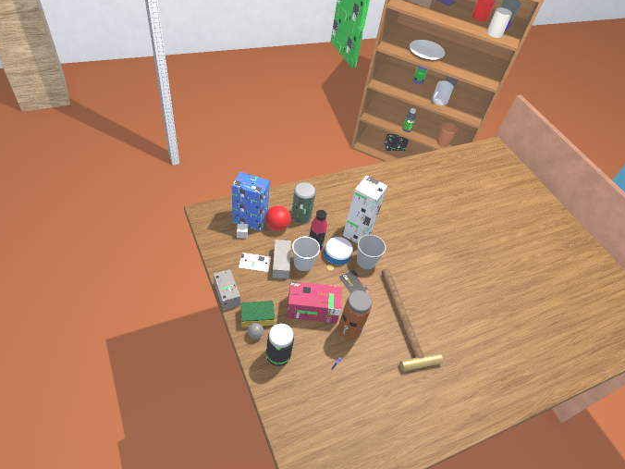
- depth reading for the box at 364,208 (metres): 1.36
- the card at 254,262 depth (from camera) (metres): 1.39
- farther object (the spot at 0,275 | the spot at 609,357): spot at 0,275
- more distant of the spot at 241,319 / the spot at 259,141: spot at 259,141
- d_depth(the spot at 324,186, the spot at 357,193) (metres): 0.28
- 3D dist the card at 254,262 to the box at 364,208 (metres): 0.35
- estimated depth of the spot at 24,361 (metres): 1.87
